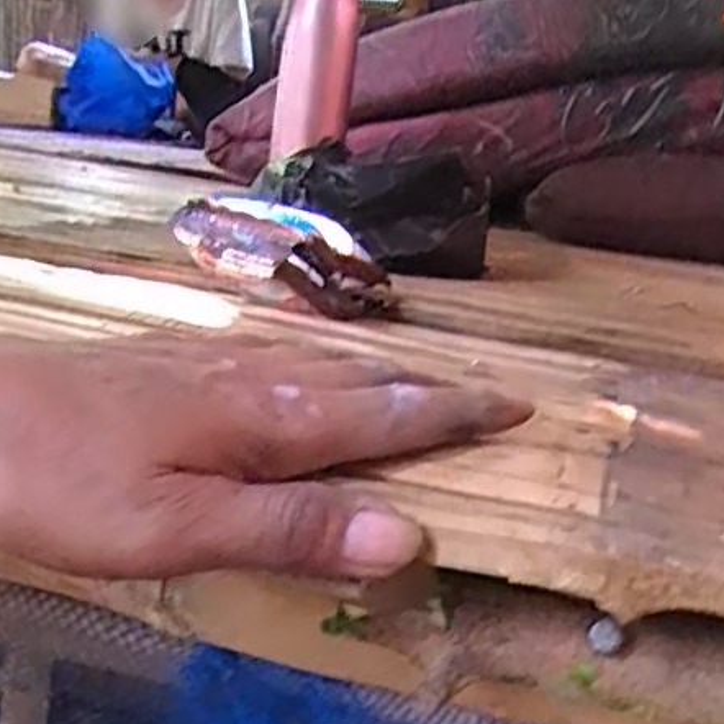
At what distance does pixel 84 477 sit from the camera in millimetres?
205

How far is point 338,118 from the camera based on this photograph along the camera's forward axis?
832 mm

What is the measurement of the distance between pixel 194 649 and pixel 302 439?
6.05 inches

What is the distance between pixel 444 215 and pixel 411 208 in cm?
2.4

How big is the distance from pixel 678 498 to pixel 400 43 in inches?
32.81

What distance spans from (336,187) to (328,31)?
0.944 feet

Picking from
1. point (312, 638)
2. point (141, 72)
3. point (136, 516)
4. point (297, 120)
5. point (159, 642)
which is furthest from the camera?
point (141, 72)

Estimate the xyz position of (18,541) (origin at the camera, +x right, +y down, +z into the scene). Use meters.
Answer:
(-0.076, 0.040, 0.206)

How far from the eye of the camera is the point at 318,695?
32.9 cm

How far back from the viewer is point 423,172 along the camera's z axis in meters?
0.60

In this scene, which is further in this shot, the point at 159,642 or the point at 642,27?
the point at 642,27

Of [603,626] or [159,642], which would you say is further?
[159,642]

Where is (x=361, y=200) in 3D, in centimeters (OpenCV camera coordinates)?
(-0.1, -10.3, 59.4)

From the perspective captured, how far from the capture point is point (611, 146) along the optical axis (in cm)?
95.0

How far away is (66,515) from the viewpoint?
20.0 cm

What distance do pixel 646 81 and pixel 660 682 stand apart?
31.22 inches

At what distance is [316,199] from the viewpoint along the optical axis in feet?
1.93

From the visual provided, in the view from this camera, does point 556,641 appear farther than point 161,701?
No

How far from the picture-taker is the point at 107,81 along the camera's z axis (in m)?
1.95

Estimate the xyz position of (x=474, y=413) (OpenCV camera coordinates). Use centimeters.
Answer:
(3.1, 1.4, 25.9)

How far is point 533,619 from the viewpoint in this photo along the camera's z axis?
24.7 centimetres

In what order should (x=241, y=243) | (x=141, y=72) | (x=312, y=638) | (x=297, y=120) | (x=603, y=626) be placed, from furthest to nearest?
(x=141, y=72)
(x=297, y=120)
(x=241, y=243)
(x=312, y=638)
(x=603, y=626)

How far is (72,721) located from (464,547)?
24.2 centimetres
